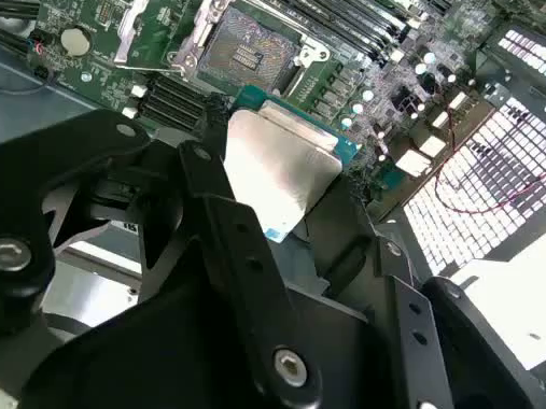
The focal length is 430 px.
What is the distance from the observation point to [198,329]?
69 millimetres

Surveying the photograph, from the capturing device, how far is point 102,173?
9.4 centimetres

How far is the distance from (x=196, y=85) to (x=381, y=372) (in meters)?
0.277

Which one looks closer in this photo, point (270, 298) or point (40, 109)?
point (270, 298)

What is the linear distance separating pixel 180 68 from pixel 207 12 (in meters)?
0.046

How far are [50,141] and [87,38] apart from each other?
245 millimetres

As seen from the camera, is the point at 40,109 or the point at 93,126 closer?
the point at 93,126

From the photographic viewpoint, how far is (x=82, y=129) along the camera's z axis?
9.3 cm

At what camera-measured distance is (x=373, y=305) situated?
0.100 m

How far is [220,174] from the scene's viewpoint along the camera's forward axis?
0.340ft

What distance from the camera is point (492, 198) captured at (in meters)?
0.276

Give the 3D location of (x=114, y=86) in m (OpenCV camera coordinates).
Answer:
(-0.121, -0.091, 0.317)

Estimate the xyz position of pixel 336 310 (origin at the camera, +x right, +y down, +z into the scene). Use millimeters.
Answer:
(13, 22, 91)

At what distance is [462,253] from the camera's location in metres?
0.280

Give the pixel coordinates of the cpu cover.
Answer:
[151,17]

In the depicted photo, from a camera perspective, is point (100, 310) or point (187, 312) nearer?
point (187, 312)

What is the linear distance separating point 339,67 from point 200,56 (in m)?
0.102

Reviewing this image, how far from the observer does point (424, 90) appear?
0.324 metres
